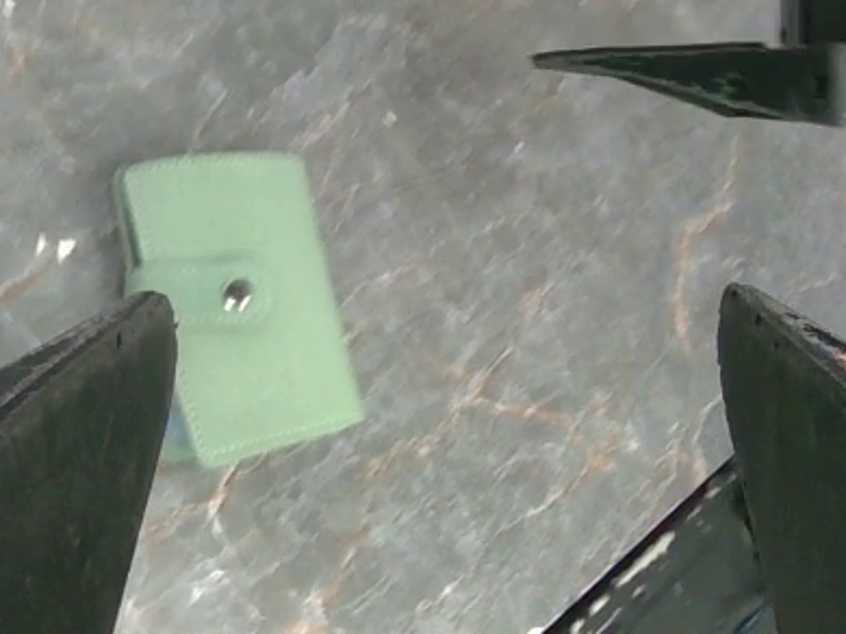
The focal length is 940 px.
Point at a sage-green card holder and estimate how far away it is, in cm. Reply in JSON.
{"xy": [220, 222], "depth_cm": 32.7}
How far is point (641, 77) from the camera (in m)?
0.299
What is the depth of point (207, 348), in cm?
30.3
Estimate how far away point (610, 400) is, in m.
0.454
